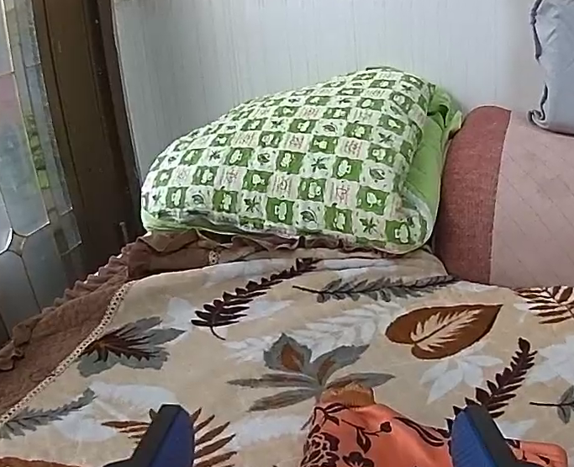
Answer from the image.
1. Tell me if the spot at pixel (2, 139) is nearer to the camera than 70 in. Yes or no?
Yes
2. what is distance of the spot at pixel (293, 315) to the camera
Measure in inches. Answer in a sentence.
The depth is 27.4 in.
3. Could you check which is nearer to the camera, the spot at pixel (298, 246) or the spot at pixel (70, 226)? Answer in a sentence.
The spot at pixel (298, 246) is closer.
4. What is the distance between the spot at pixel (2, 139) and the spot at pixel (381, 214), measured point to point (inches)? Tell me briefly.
~32.7 in
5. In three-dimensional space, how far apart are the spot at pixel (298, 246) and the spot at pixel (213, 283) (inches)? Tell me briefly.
Close to 5.6 in.
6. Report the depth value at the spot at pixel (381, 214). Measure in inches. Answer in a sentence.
It's 29.2 in away.
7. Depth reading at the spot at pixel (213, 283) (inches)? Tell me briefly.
Estimated at 29.9 in.
